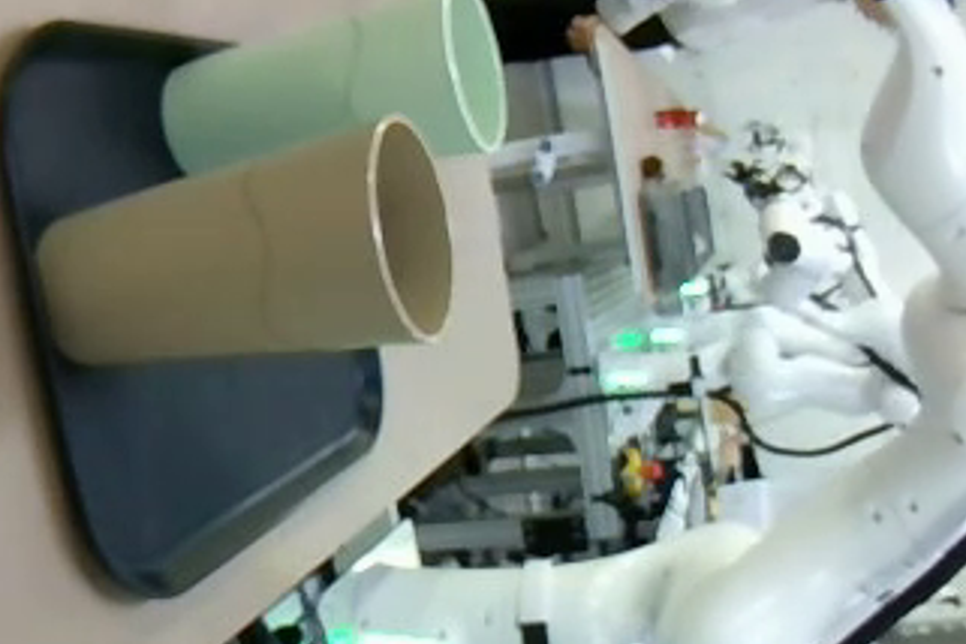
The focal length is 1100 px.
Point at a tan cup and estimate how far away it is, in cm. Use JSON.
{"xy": [308, 251], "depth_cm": 37.5}
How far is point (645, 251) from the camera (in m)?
2.322
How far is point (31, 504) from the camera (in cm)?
42.7
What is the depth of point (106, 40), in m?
0.478
